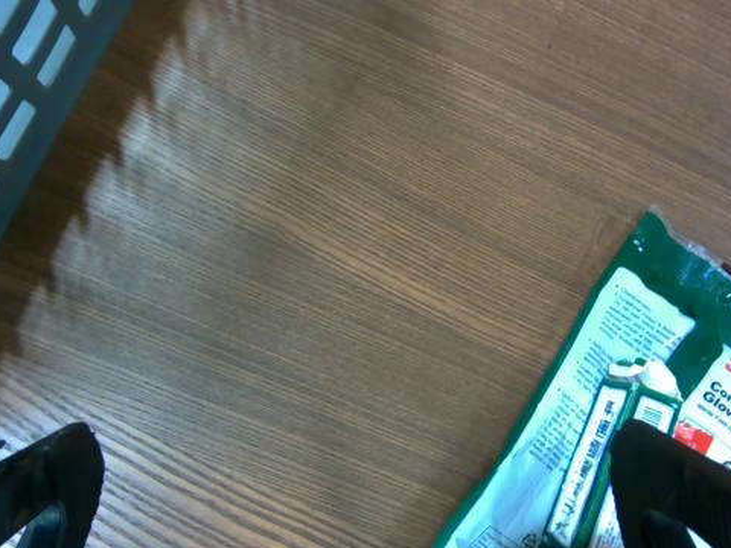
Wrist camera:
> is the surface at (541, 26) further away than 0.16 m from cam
yep
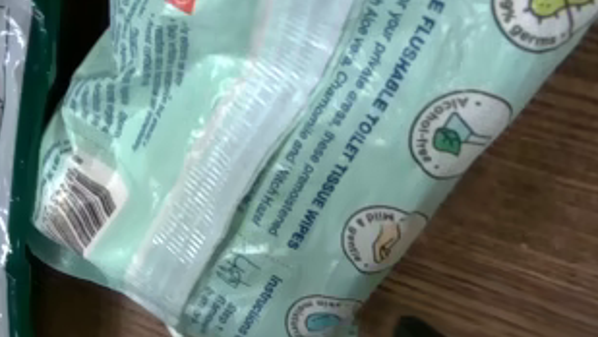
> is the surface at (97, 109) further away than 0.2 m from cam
nope
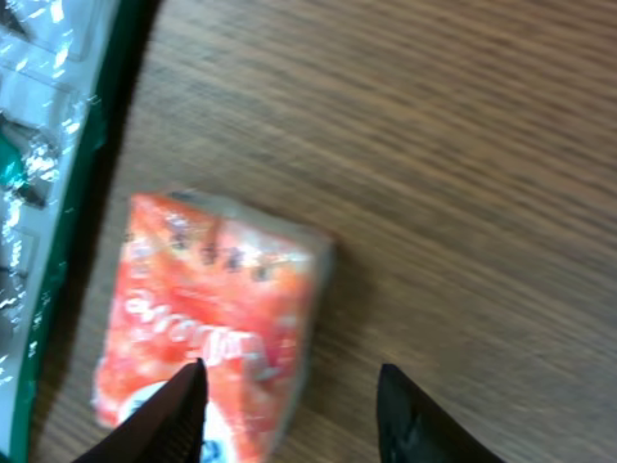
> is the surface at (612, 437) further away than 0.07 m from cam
yep
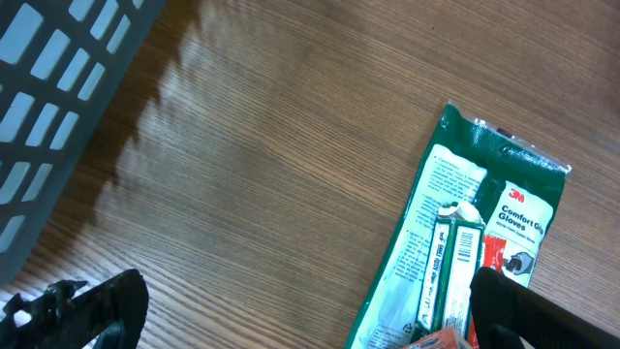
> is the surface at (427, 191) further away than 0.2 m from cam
yep
